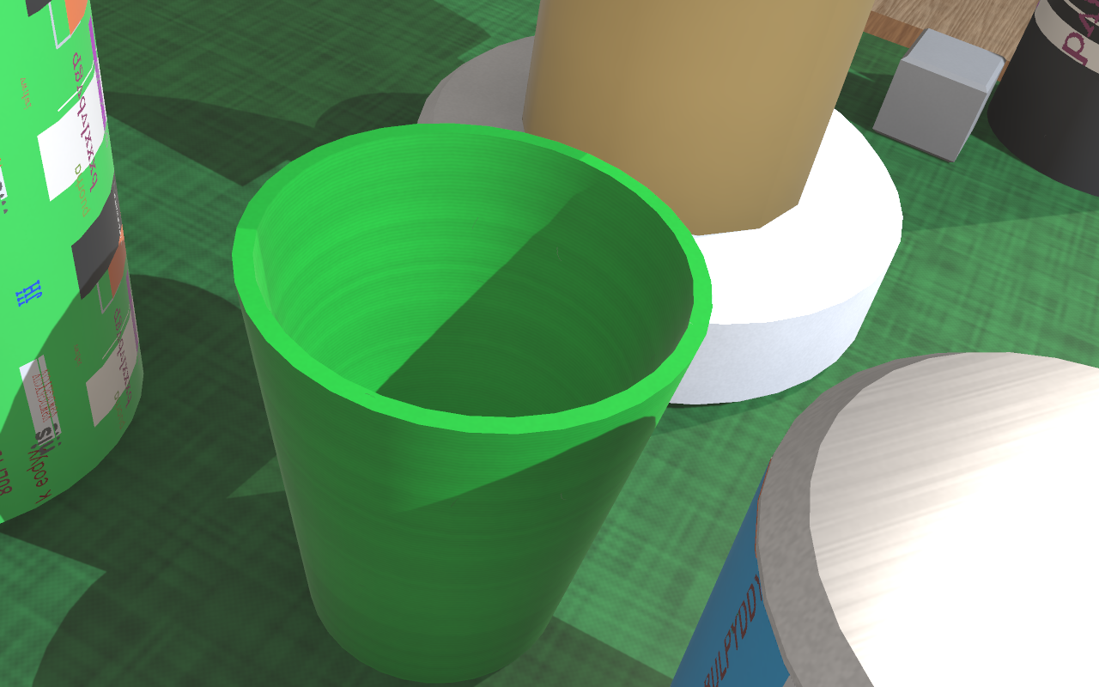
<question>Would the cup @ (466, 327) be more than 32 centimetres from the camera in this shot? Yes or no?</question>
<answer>no</answer>
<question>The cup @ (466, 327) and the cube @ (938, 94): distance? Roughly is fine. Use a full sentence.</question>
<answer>The distance from the cup @ (466, 327) to the cube @ (938, 94) is 22 centimetres.</answer>
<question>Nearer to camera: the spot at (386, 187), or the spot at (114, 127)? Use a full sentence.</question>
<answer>Comparing the spot at (386, 187) and the spot at (114, 127), the smaller distance from the camera belongs to the spot at (386, 187).</answer>
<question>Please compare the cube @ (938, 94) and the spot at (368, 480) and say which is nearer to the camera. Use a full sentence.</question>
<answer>The nearer to the camera, of the cube @ (938, 94) and the spot at (368, 480), is the spot at (368, 480).</answer>
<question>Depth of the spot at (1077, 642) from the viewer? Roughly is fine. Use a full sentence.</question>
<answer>Along the camera's viewing axis, the spot at (1077, 642) is 10 centimetres out.</answer>
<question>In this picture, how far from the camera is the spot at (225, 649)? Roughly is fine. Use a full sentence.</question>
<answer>The distance from the camera to the spot at (225, 649) comes out to 21 centimetres.</answer>
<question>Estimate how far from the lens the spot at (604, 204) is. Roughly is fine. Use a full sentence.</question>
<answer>The camera is separated from the spot at (604, 204) by 20 centimetres.</answer>
